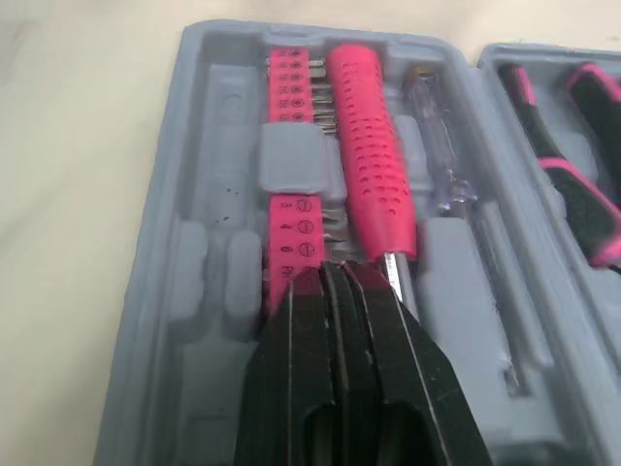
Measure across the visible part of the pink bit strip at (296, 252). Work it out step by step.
Actual size ≈ 1.6 cm
Edge pixels: (267, 252), (324, 252)
Size in the image = 324 - 267 = 57 px
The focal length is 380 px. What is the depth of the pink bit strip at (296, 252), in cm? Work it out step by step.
Distance from the camera = focal length · actual size / size in the image = 380 · 1.6 / 57 = 10.7 cm
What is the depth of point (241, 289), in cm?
10.6
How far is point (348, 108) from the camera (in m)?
0.14
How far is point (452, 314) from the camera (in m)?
0.10
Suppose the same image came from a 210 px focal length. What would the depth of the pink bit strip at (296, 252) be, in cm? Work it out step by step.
Distance from the camera = focal length · actual size / size in the image = 210 · 1.6 / 57 = 5.9 cm
